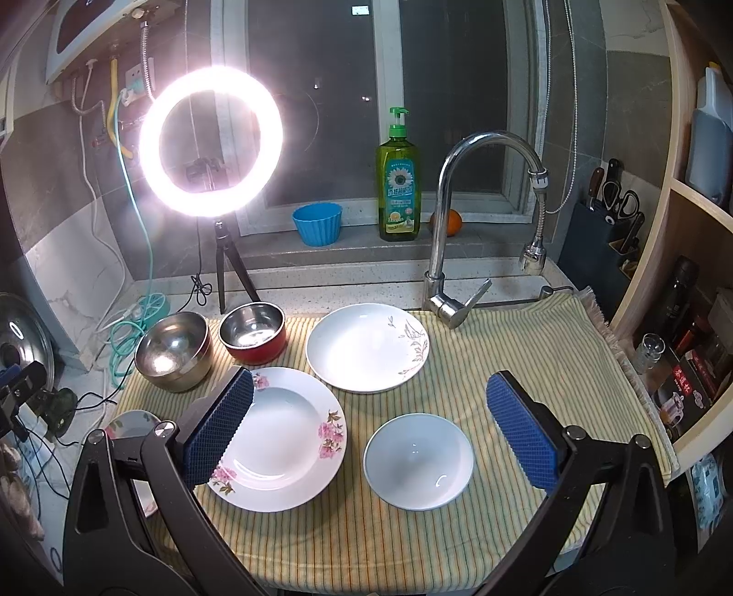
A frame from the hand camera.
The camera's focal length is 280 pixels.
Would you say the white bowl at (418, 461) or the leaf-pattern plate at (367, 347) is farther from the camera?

The leaf-pattern plate sits farther back.

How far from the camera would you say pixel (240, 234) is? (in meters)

Close to 0.663 m.

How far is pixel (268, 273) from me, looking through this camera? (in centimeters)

59.4 cm.

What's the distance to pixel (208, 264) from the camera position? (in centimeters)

58.7 cm from the camera.

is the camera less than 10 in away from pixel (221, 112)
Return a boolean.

false

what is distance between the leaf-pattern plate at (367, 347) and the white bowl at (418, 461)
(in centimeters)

Estimated: 19.7 cm.

